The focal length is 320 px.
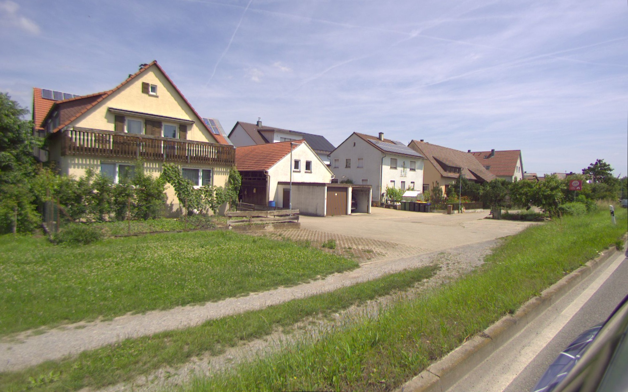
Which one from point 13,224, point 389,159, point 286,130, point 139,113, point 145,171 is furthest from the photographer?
point 286,130

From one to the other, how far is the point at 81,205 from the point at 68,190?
86 centimetres

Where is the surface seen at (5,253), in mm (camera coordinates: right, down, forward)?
(-7775, 1497, 8293)

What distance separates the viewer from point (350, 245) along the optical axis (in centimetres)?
1154

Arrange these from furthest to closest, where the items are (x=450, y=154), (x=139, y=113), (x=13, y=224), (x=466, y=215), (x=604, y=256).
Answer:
(x=450, y=154) → (x=466, y=215) → (x=139, y=113) → (x=13, y=224) → (x=604, y=256)

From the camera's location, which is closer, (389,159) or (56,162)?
(56,162)

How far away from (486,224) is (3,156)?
27.5 m

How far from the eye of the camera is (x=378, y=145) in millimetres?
40554

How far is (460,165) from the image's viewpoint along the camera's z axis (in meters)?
55.2

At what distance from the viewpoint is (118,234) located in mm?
11240

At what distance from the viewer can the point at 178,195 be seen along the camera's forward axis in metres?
18.5

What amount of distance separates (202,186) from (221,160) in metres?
2.04

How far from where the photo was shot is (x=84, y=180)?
49.6ft

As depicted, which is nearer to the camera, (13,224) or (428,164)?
(13,224)

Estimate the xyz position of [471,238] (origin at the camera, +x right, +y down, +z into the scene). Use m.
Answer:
(7.10, 1.95, 14.22)

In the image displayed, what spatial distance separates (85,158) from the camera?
1635cm

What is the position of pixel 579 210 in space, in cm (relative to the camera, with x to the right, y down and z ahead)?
(2033, 131, 2448)

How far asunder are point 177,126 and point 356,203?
51.9ft

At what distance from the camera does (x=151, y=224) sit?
14.4 m

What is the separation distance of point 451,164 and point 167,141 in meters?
45.9

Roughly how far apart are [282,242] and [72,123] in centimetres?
1485

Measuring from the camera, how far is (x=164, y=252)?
8696 mm

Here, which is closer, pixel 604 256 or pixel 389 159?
pixel 604 256
